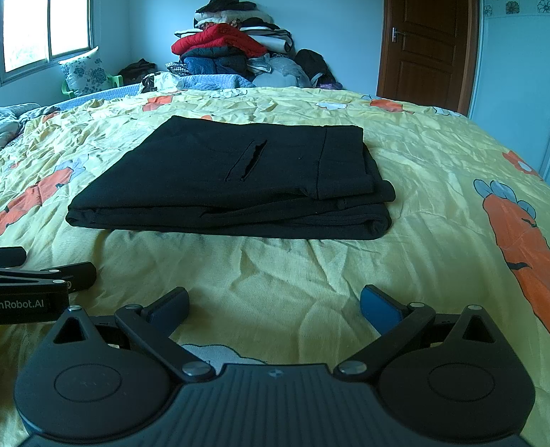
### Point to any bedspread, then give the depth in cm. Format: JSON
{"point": [439, 160], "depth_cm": 31}

